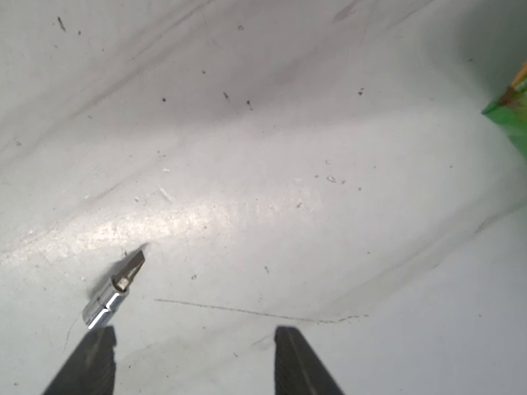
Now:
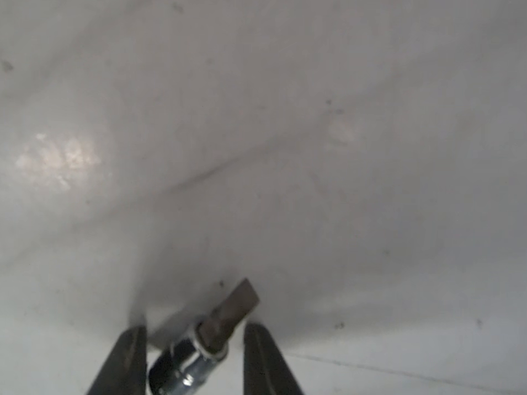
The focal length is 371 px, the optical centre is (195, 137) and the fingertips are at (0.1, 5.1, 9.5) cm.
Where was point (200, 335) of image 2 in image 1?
[115, 283]
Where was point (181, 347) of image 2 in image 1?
[104, 292]
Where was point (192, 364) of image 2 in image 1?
[111, 301]
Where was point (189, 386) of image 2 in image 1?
[107, 312]
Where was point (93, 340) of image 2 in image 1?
[59, 301]
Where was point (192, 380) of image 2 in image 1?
[110, 309]
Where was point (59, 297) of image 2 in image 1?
[38, 270]
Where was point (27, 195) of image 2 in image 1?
[22, 207]
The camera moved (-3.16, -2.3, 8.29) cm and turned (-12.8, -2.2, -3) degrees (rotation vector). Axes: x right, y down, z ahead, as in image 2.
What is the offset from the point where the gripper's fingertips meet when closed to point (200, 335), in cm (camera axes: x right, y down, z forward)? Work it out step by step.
Same point in image 1: (115, 283)
Lens distortion: small
Without the rotation = (115, 283) rotated by (12.8, 2.2, 3) degrees = (129, 189)
Disparity in y = 189 − 335 = -146 px
Pixels from centre = 189 − 137 = 52 px
Depth = (focal length × move down − pixels from centre × move ahead) / disparity = (371 × (-2.3) − 52 × 8.29) / (-146) = (-853.3 − 431.08) / (-146) = -1284.38 / (-146) = 8.8 cm
Right of the camera ≈ 0.1 cm
Down from the camera ≈ 4.4 cm
From the fingertips = (right, down, depth) − fingertips = (0.1, 4.4, 8.8) − (0.1, 5.1, 9.5) = (0.0, -0.7, -0.7) cm
Would closing now pinch that exact spot? yes
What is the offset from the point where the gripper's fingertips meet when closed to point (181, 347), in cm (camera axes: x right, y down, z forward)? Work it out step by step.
Same point in image 1: (104, 292)
Lens distortion: small
Without the rotation = (104, 292) rotated by (12.8, 2.2, 3) degrees = (119, 197)
Disparity in y = 197 − 347 = -150 px
Pixels from centre = 197 − 137 = 60 px
Depth = (focal length × move down − pixels from centre × move ahead) / disparity = (371 × (-2.3) − 60 × 8.29) / (-150) = (-853.3 − 497.4) / (-150) = -1350.7 / (-150) = 9.0 cm
Right of the camera ≈ -0.4 cm
Down from the camera ≈ 4.8 cm
From the fingertips = (right, down, depth) − fingertips = (-0.4, 4.8, 9.0) − (0.1, 5.1, 9.5) = (-0.5, -0.3, -0.5) cm
Would closing now pinch that exact spot? yes
